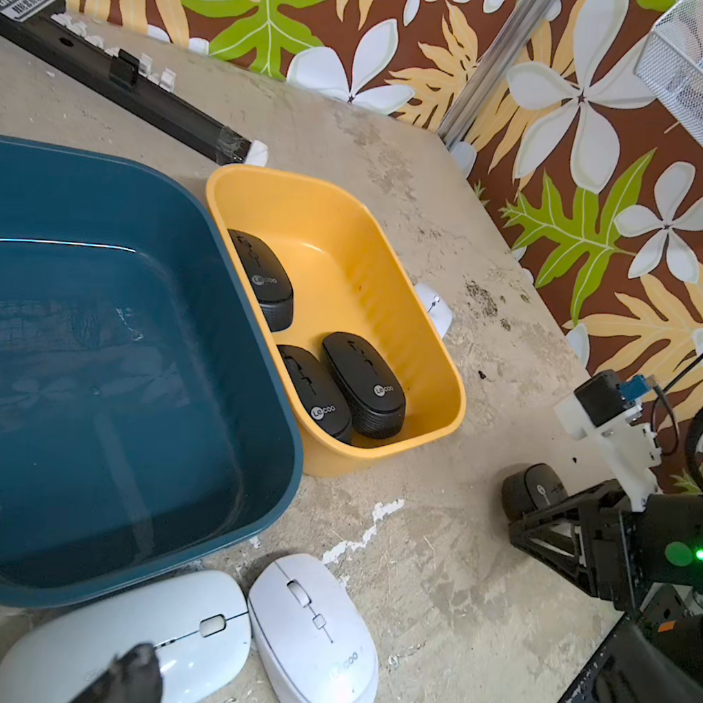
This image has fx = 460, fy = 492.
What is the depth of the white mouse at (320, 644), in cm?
25.3
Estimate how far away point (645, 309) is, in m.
0.693
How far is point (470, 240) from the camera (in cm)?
68.0
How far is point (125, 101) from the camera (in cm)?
41.1
